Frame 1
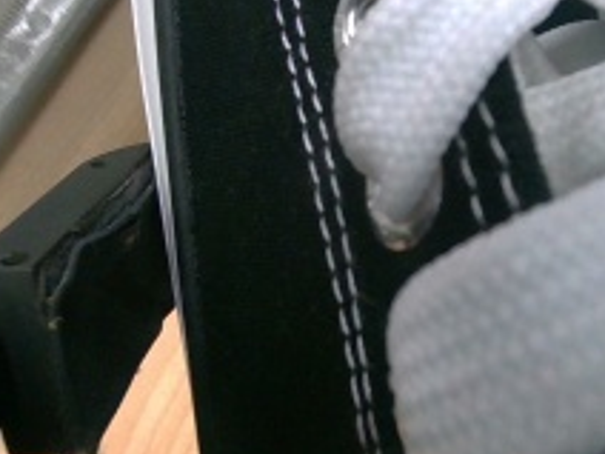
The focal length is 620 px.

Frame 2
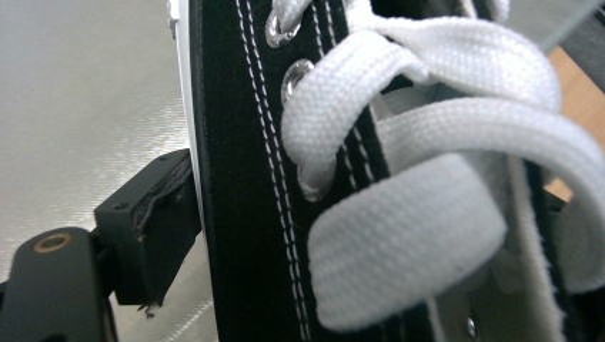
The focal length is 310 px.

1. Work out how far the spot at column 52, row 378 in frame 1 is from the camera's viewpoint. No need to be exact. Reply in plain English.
The spot at column 52, row 378 in frame 1 is at a depth of 77 mm.
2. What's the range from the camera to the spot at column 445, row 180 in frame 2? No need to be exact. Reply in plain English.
The camera sees the spot at column 445, row 180 in frame 2 at a depth of 47 mm.
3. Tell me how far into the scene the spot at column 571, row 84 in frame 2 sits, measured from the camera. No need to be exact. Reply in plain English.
The distance from the camera to the spot at column 571, row 84 in frame 2 comes out to 408 mm.
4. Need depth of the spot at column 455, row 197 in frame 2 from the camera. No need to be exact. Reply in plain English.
From the lens, the spot at column 455, row 197 in frame 2 is about 47 mm away.
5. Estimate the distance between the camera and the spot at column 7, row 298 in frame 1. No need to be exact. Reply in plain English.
The spot at column 7, row 298 in frame 1 lies at roughly 75 mm from the camera.
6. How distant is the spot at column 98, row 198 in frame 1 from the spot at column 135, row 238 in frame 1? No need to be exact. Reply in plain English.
The actual distance between the spot at column 135, row 238 in frame 1 and the spot at column 98, row 198 in frame 1 is close to 8 mm.
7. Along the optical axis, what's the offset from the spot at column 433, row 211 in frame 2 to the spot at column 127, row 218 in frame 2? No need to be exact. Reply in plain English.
The depth of the spot at column 127, row 218 in frame 2 minus the depth of the spot at column 433, row 211 in frame 2 comes out to 22 mm.
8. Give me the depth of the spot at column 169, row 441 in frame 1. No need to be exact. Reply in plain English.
Seen from the camera, the spot at column 169, row 441 in frame 1 lies at a depth of 235 mm.
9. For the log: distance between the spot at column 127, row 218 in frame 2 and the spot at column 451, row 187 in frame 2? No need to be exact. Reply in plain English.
The Euclidean distance from the spot at column 127, row 218 in frame 2 to the spot at column 451, row 187 in frame 2 measures 66 mm.
